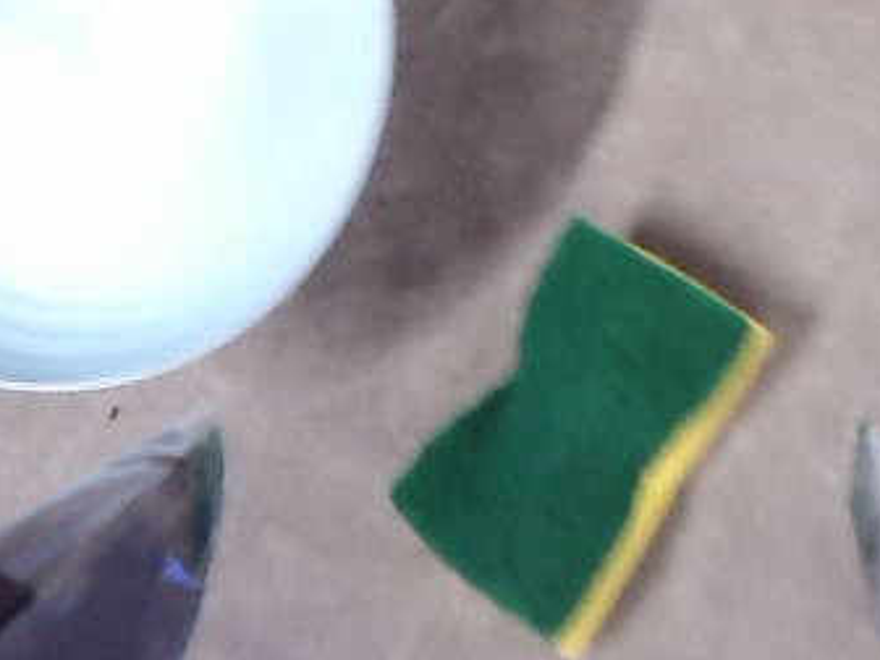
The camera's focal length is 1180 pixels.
For the sponge @ 582,428, the width is 56 mm.
The estimate for the length of the sponge @ 582,428 is 100 mm.
Straight-line distance, the plate @ 77,27 to the sponge @ 582,428: 173 mm.
Measured from the camera, the sponge @ 582,428 is 313 mm away.
